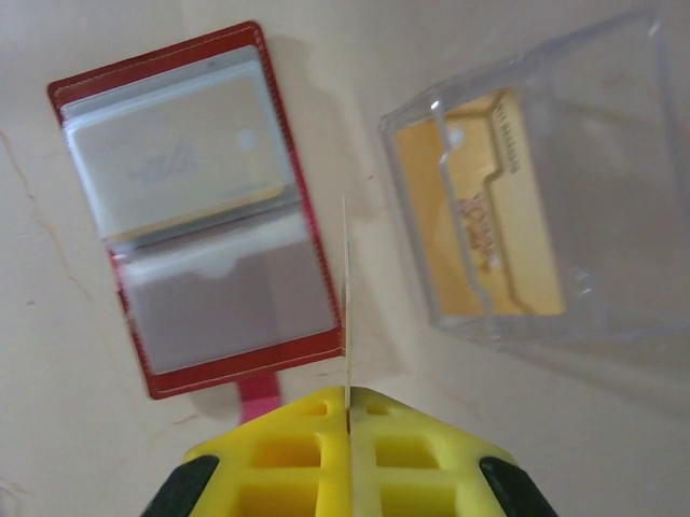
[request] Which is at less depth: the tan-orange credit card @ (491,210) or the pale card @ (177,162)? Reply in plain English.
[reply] The tan-orange credit card is in front.
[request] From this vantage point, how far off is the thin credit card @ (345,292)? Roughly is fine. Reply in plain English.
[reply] 0.20 m.
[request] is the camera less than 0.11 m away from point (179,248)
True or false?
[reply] False
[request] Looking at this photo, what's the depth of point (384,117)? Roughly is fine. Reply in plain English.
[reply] That's 0.19 m.
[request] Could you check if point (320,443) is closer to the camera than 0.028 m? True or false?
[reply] False
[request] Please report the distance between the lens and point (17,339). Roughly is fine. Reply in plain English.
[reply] The camera is 0.22 m from point (17,339).
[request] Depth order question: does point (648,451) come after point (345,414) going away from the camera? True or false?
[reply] True
